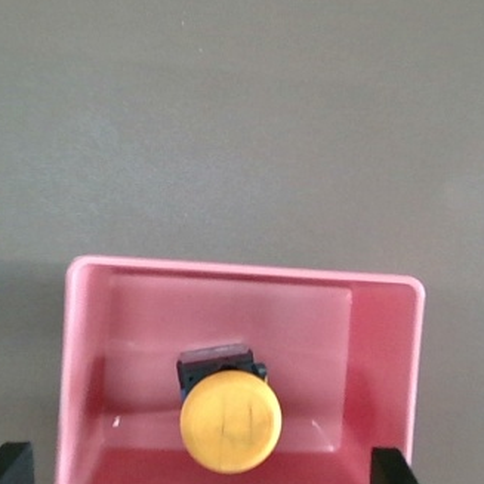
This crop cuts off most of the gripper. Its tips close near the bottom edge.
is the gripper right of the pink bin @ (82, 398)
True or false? True.
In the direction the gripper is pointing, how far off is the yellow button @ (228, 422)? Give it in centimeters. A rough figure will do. 5 cm.
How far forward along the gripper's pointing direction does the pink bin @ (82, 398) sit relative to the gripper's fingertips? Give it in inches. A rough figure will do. 3 in.
